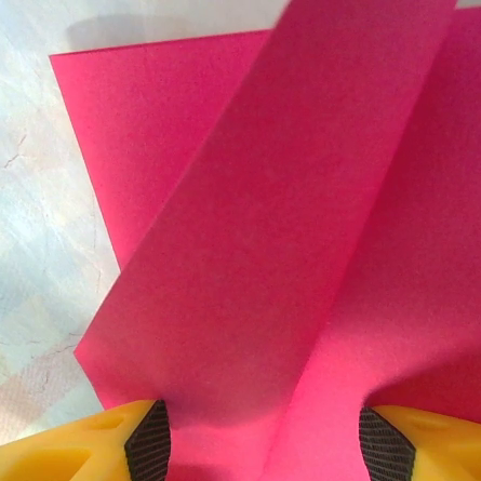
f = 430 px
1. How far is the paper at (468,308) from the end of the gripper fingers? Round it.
About 2 inches
